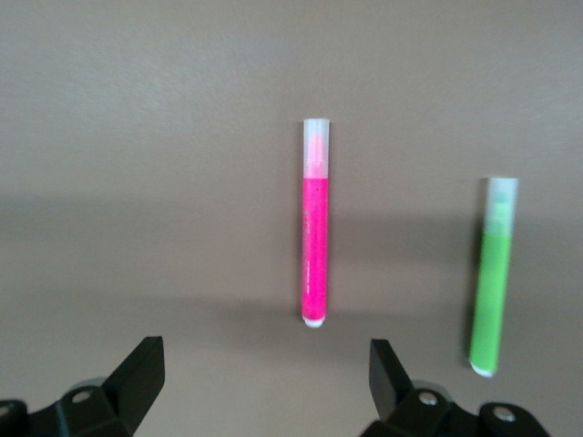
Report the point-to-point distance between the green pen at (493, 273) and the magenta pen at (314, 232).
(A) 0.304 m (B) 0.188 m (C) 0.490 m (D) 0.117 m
(D)
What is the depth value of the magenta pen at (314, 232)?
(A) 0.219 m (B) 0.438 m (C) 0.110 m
(A)
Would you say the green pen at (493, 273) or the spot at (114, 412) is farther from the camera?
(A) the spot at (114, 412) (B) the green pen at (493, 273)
(B)
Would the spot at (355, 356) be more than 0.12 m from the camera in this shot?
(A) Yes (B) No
(A)
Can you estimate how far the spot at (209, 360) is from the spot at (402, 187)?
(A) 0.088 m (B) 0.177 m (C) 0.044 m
(B)
